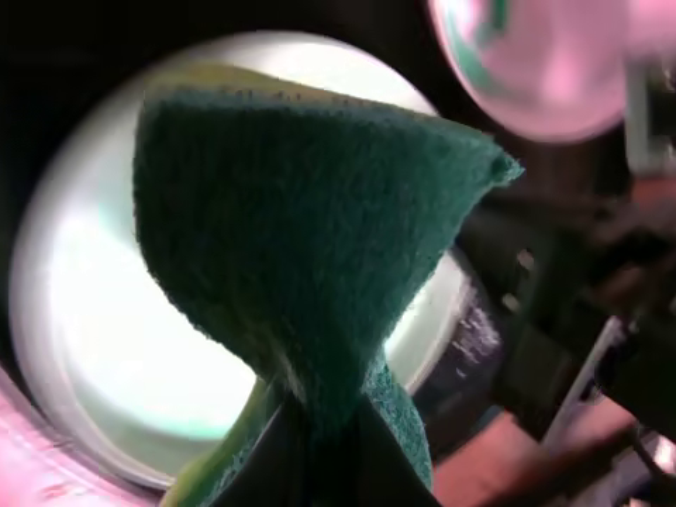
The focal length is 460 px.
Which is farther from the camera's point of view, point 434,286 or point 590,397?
point 434,286

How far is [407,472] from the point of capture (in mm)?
61

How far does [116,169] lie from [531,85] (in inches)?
7.97

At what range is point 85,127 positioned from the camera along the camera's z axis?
5.71 inches

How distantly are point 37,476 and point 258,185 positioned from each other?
163 millimetres

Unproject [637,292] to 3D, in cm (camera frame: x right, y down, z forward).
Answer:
(9.2, 1.2, 14.1)

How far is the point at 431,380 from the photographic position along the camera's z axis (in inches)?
10.81

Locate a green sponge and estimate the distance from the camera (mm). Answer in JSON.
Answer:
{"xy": [311, 241], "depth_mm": 83}

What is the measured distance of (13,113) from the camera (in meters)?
0.134

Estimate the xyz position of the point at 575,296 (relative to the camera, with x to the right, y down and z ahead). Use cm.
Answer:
(7.6, 1.4, 14.7)

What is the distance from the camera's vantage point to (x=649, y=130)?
0.122 m

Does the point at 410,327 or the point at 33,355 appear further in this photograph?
the point at 410,327

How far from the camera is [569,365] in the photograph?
14.6 cm

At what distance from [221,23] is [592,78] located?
20.5 cm

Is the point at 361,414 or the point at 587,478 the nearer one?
the point at 361,414

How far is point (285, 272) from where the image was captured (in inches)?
3.25

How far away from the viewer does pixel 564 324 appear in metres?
0.150

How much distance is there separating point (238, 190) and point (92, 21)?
0.099m
